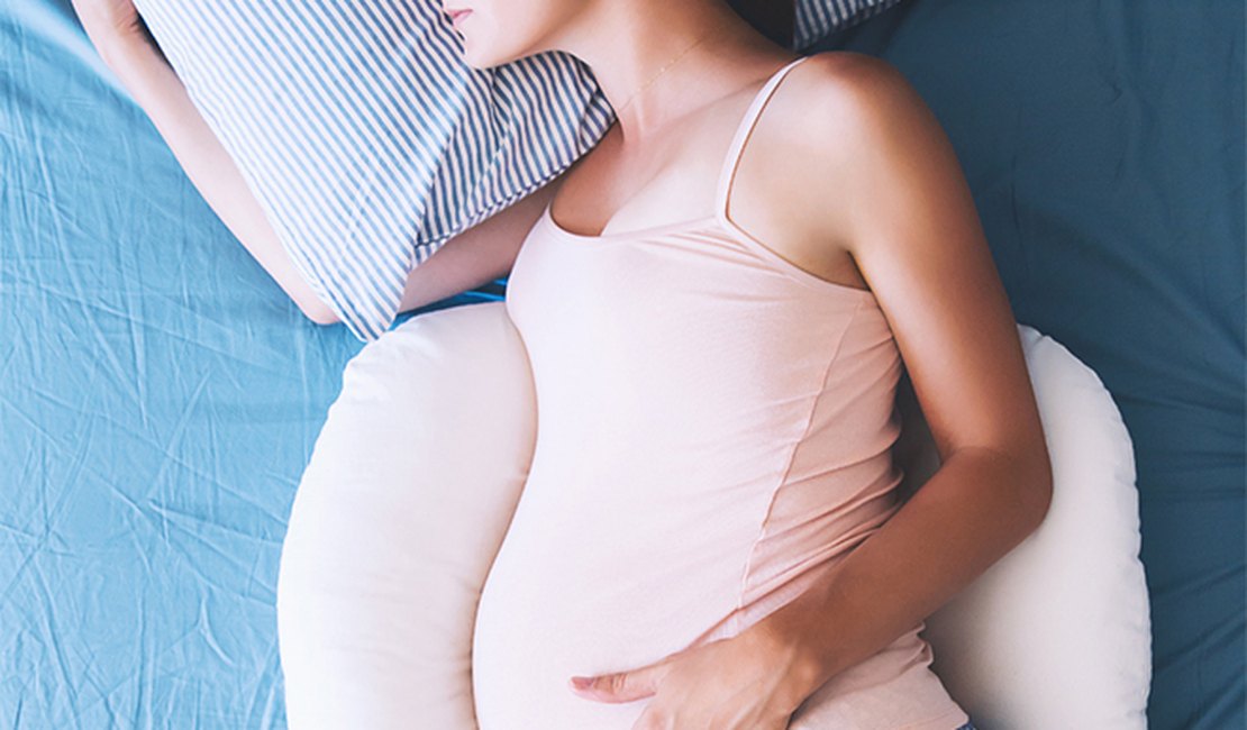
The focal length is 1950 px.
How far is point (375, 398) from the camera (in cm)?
153.6
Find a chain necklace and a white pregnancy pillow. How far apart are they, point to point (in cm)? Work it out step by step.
Chain necklace: pixel (661, 72), depth ≈ 148.4 cm
White pregnancy pillow: pixel (464, 489), depth ≈ 151.9 cm
Difference in the image plane ≈ 35.4 cm
Depth difference = 151.9 - 148.4 = 3.5 cm
Distance = √(difference in the image plane² + depth difference²) = √(35.4² + 3.5²) = 35.6 cm
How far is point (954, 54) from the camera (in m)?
1.654
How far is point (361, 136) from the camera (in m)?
1.525
